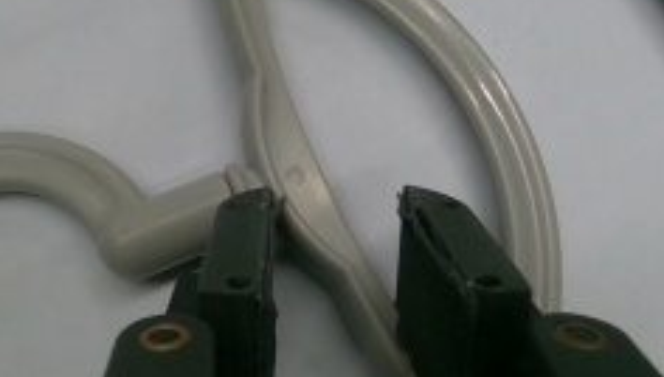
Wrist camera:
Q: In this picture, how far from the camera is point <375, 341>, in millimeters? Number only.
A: 97
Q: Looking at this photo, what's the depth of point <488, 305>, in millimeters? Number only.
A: 71
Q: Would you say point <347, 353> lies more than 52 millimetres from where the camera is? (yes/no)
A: yes
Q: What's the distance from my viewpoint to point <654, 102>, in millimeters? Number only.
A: 133
